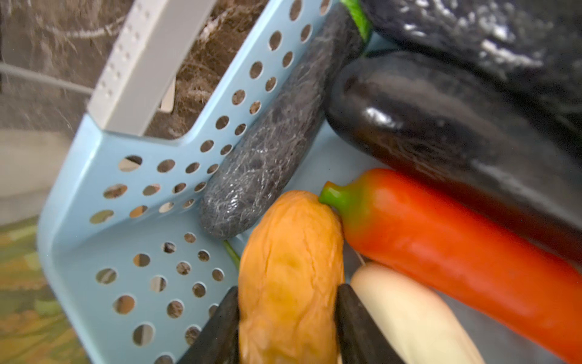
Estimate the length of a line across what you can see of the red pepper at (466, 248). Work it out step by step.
True size ~ 3.5 cm
Edge pixels: (443, 292), (483, 216)
Size in pixels = sqrt((483 - 443)**2 + (292 - 216)**2) = 86 px
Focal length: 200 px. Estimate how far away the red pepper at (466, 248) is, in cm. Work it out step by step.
Depth = focal length * true size / size in pixels = 200 * 3.5 / 86 = 8.1 cm
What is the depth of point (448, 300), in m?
0.108
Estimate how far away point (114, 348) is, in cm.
7.6
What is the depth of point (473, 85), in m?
0.075
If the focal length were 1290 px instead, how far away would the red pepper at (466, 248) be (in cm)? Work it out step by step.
Depth = focal length * true size / size in pixels = 1290 * 3.5 / 86 = 52.5 cm
